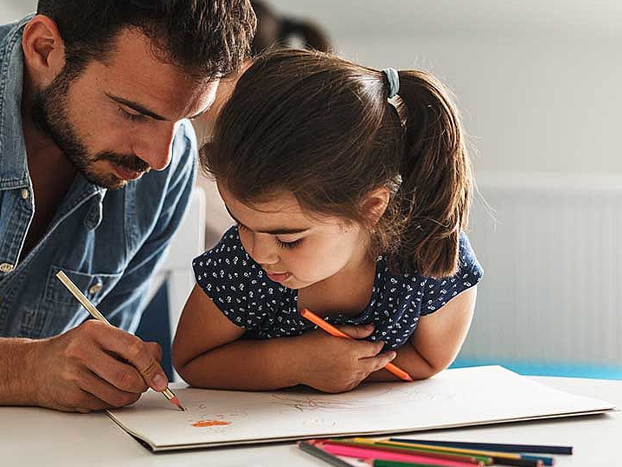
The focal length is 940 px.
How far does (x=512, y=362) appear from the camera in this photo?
3.53 m

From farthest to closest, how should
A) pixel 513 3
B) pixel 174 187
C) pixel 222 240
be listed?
pixel 513 3 → pixel 174 187 → pixel 222 240

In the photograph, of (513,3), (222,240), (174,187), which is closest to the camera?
(222,240)

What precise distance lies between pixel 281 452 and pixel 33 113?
0.73 meters

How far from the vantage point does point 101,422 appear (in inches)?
35.8

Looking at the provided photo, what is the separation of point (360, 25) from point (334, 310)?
264cm

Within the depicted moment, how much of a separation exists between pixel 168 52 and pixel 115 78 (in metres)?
0.09

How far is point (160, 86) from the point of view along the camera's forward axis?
1.19 m

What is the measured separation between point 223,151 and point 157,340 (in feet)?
2.56

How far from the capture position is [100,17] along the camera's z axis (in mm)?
1200

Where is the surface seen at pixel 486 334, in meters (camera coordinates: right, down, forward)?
(0.67, 0.38, 3.57)

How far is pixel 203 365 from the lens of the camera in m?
1.08

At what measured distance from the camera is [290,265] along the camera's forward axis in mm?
1028

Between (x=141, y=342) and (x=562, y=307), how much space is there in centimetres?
274

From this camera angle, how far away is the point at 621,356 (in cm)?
342

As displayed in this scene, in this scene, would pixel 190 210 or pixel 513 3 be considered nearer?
pixel 190 210

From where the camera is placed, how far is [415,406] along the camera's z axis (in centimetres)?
94

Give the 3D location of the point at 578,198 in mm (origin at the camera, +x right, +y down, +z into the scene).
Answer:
(971, -126, 3432)

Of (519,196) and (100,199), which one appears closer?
(100,199)

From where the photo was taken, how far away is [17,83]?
48.7 inches

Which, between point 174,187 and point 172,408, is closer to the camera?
point 172,408

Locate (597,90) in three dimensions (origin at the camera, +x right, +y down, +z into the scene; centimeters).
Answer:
(105, -53, 347)

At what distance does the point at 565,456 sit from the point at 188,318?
506mm
